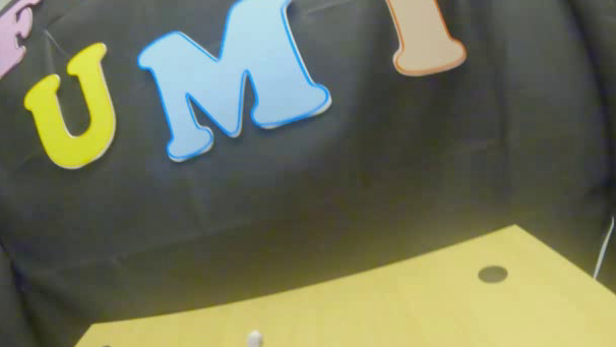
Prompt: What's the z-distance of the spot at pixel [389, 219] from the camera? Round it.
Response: around 25 inches

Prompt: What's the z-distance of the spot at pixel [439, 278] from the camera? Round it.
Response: around 21 inches

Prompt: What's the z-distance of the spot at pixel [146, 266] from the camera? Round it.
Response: around 28 inches

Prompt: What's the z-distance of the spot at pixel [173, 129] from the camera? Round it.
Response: around 25 inches

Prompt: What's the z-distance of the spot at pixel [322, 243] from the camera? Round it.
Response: around 25 inches

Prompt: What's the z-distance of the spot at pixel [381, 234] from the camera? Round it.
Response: around 25 inches

